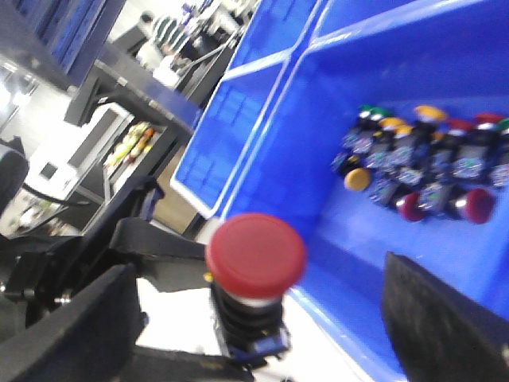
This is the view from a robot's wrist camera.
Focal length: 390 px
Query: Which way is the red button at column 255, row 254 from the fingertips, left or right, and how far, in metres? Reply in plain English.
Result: Approximately 0.002 m to the left.
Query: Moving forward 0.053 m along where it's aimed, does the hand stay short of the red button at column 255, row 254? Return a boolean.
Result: False
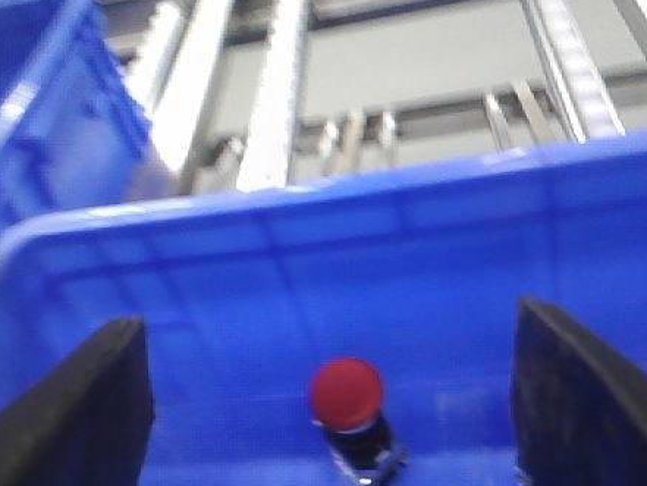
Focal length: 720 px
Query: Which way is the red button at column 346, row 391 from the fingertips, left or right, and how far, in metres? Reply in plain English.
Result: Approximately 0.011 m to the right.
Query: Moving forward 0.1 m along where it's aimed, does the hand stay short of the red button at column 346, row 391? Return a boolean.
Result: True
